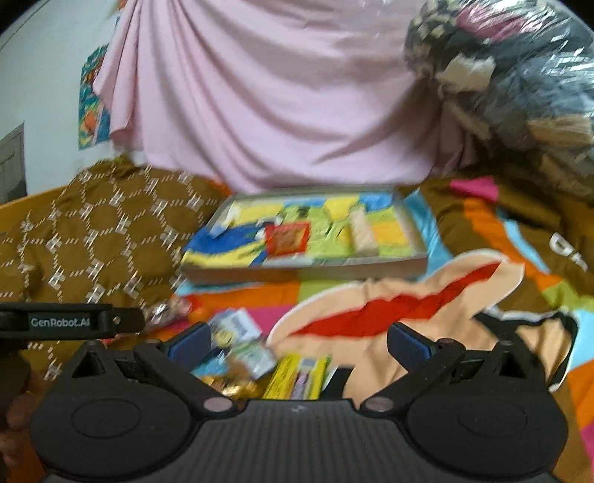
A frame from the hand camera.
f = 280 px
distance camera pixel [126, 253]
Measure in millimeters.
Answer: around 364 millimeters
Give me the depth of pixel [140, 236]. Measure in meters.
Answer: around 0.398 meters
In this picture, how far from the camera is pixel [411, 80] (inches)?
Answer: around 20.2 inches
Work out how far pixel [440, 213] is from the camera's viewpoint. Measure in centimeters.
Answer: around 40.1 centimeters
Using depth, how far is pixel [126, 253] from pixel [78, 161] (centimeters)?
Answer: around 68.2 centimeters
